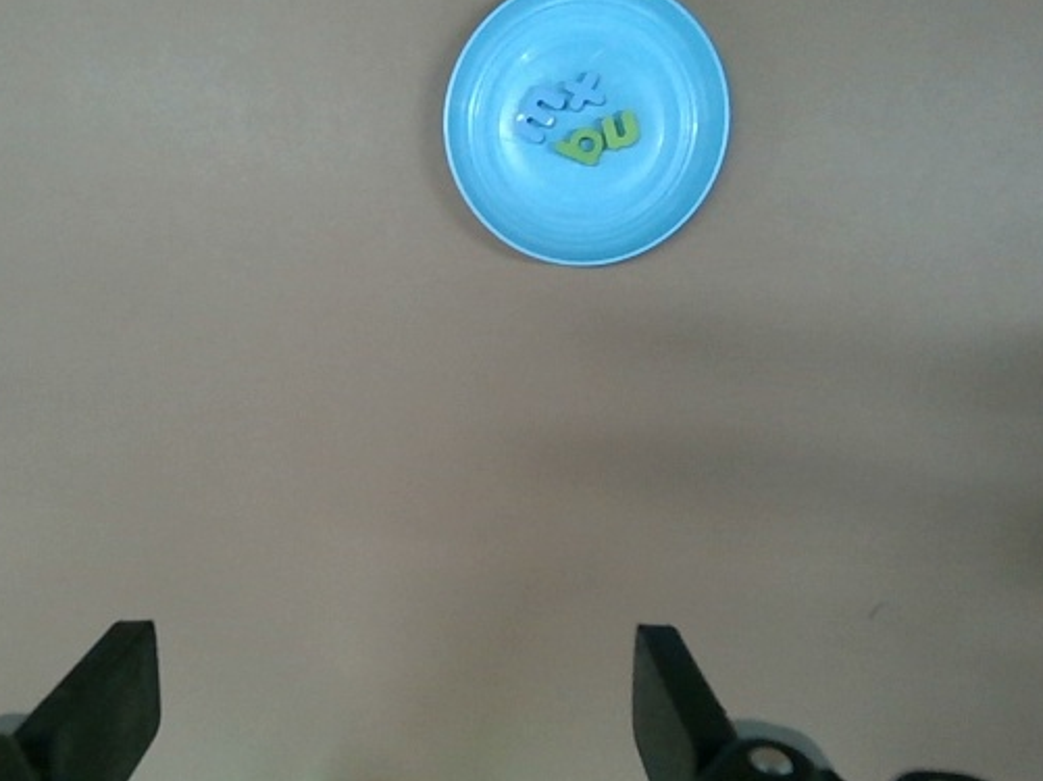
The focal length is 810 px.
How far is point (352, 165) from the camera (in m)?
0.61
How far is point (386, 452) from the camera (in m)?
0.65
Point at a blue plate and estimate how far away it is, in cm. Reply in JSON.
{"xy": [590, 96], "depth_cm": 58.1}
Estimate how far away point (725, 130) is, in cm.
56.2
